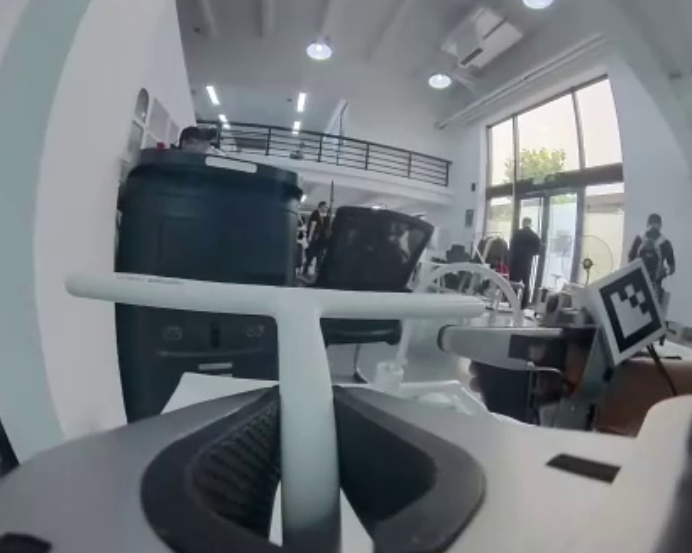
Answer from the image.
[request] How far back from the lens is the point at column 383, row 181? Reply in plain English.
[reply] Close to 5.89 metres.
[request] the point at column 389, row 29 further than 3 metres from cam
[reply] Yes
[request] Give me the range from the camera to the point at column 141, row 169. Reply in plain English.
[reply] Roughly 0.47 metres from the viewpoint.
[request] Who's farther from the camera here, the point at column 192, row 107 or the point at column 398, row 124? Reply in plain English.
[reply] Looks like the point at column 398, row 124.
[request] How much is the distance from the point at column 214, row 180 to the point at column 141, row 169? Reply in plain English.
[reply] Best guess: 0.19 metres.
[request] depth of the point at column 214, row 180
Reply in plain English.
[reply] About 0.56 metres from the camera.
